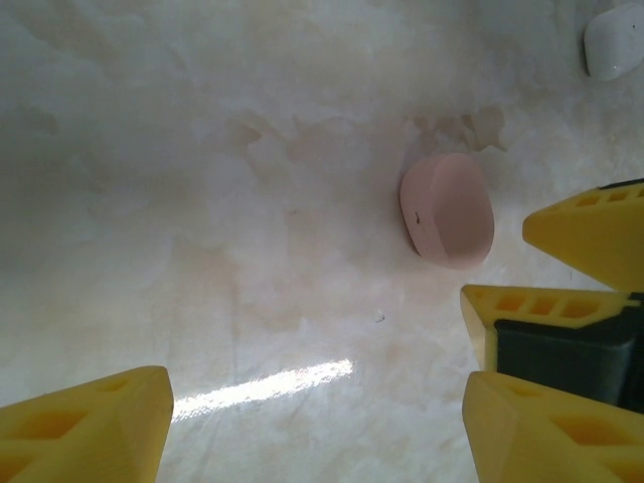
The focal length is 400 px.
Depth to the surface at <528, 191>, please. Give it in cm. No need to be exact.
26 centimeters
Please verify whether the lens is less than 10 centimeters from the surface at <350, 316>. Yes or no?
no
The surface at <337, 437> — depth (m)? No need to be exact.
0.19 meters
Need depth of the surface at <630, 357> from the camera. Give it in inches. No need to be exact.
4 inches
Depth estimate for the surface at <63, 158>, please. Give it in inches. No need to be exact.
5 inches
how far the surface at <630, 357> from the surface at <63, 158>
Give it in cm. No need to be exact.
18 centimeters
